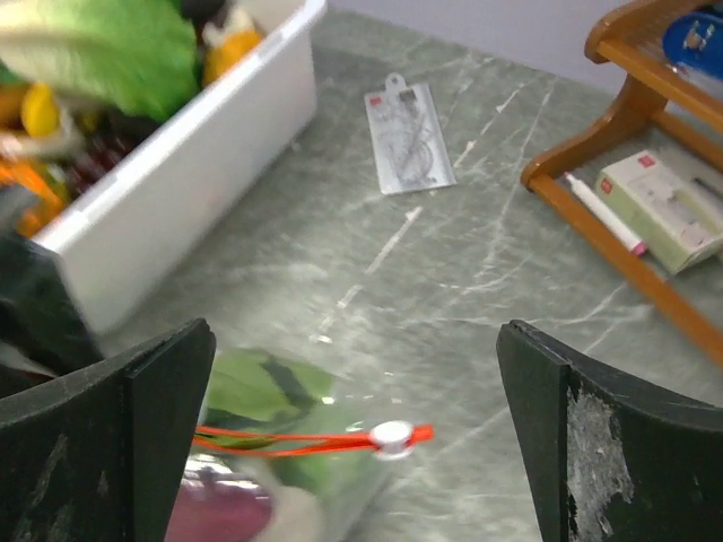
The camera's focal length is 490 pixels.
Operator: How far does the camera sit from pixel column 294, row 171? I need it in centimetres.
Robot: 57.0
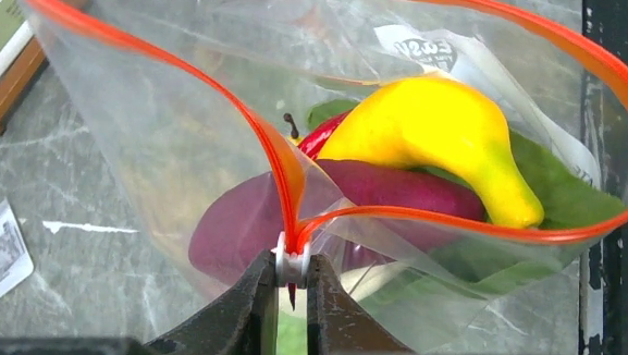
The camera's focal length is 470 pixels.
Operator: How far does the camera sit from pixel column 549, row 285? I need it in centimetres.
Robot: 29.5
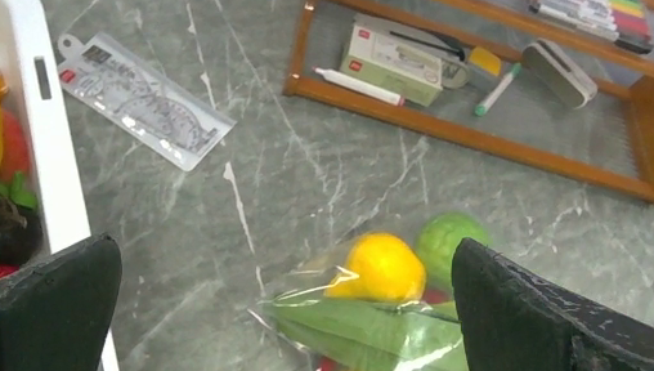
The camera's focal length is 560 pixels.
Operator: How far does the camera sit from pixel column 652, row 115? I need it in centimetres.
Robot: 75.4
